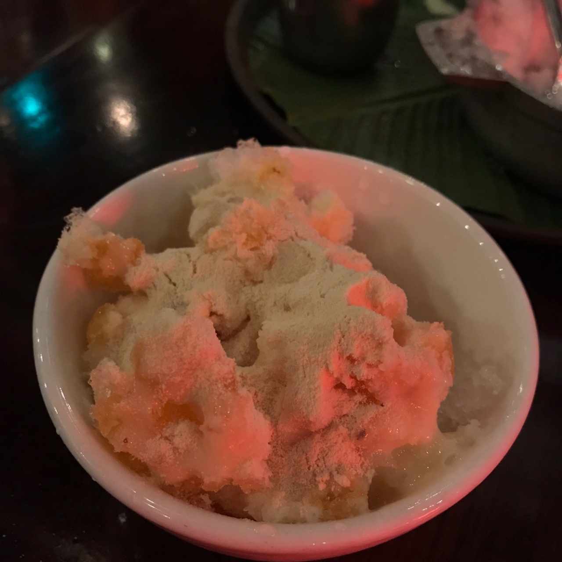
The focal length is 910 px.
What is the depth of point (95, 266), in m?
0.218
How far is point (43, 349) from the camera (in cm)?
20.2
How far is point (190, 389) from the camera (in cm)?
18.9
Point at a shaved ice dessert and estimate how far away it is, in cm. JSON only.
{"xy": [263, 354], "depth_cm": 19.9}
